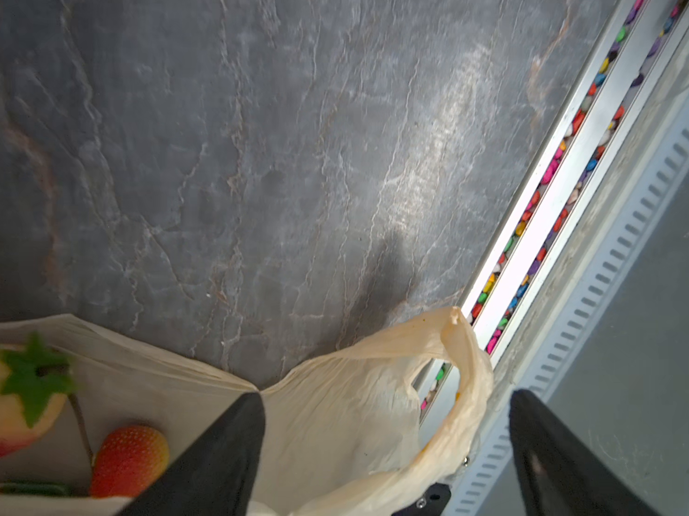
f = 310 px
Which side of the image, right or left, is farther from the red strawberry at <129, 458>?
right
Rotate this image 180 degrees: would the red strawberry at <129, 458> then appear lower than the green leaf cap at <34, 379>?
no
